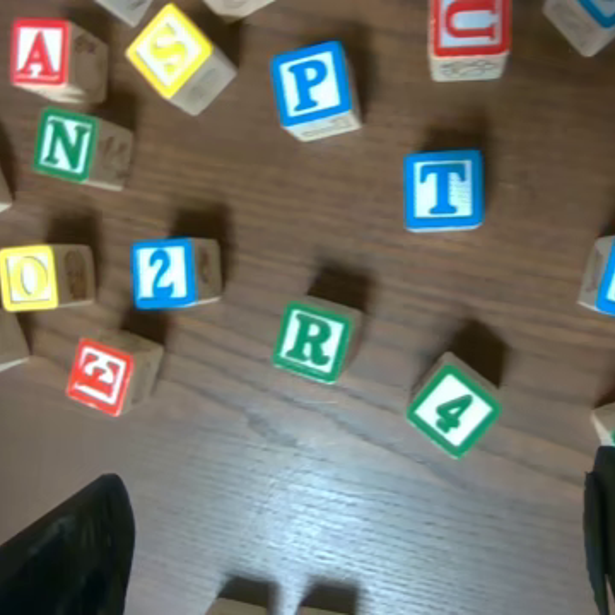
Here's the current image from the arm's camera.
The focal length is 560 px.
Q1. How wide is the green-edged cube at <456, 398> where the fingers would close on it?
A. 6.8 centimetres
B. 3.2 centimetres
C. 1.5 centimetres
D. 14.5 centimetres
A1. B

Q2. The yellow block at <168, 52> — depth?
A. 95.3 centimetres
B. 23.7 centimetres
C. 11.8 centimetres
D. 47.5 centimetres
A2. B

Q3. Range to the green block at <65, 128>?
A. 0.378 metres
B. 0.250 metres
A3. B

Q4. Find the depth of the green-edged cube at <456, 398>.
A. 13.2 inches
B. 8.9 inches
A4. B

